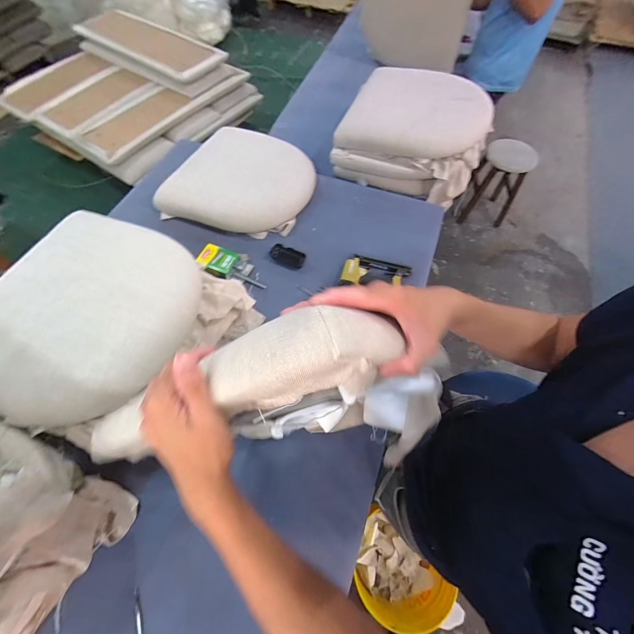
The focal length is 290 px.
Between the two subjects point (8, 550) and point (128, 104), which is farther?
point (128, 104)

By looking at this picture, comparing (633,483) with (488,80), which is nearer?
(633,483)

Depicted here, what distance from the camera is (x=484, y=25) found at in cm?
113.8

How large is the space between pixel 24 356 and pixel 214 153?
30.82 inches

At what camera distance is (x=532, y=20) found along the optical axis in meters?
1.004

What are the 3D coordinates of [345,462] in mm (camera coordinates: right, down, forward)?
(63, 319, 640)

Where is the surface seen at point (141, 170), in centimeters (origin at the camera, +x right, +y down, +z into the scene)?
(-111.8, -93.3, 185.3)

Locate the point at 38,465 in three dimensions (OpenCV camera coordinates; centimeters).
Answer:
(-51.1, 27.3, 53.5)

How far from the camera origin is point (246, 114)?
2.282m

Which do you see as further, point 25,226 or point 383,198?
point 25,226

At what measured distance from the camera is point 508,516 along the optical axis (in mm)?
414

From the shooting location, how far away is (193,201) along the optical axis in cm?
90.3

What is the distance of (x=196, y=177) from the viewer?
0.905 meters

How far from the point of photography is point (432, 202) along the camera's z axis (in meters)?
1.038

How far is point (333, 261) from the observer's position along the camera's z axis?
89.8 cm

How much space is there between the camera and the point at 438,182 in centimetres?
96.7

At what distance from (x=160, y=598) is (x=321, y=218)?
100.1 centimetres

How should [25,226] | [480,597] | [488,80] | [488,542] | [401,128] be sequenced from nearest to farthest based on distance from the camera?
[480,597] < [488,542] < [401,128] < [488,80] < [25,226]

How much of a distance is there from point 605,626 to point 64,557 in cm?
72.0

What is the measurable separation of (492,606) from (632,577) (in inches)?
11.36

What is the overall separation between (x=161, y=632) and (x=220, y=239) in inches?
36.29

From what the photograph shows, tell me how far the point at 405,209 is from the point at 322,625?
40.45 inches

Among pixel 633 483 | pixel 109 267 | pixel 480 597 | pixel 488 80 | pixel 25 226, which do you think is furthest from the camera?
pixel 25 226
